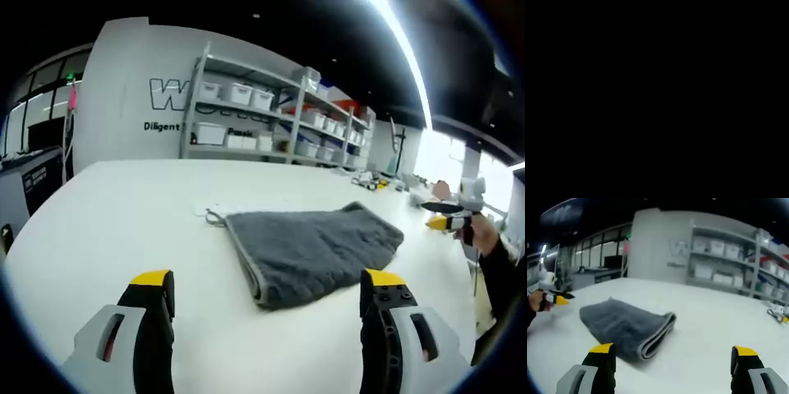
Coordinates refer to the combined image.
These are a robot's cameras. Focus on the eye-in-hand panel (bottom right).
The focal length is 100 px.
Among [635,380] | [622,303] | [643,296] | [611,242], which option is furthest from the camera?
[611,242]

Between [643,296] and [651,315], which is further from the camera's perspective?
[643,296]

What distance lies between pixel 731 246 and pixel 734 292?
1.270 meters

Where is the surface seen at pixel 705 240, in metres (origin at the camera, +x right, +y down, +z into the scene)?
(1.120, -1.383, 2.106)

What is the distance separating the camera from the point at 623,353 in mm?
178

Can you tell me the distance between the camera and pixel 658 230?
7.947ft

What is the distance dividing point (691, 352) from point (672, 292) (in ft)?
1.681

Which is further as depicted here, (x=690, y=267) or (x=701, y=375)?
(x=690, y=267)

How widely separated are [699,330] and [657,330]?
0.531 feet

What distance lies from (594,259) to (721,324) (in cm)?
542.3

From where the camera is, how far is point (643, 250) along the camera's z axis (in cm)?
266.9

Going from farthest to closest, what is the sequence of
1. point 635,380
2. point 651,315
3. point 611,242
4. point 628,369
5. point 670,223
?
point 611,242
point 670,223
point 651,315
point 628,369
point 635,380

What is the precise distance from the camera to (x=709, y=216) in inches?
73.89

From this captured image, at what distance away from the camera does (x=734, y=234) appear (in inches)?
54.23

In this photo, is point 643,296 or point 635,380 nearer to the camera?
point 635,380

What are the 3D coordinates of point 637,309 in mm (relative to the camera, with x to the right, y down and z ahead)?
(-71, 48, 360)

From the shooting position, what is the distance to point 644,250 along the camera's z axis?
8.726 ft

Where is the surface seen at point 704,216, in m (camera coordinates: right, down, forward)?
(1.130, -2.146, 1.925)

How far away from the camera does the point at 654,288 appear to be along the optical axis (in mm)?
795

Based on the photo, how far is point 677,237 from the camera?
2355 mm

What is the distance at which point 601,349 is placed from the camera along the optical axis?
3.26 inches

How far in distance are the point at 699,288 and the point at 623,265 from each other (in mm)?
2414

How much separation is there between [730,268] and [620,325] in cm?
277.7
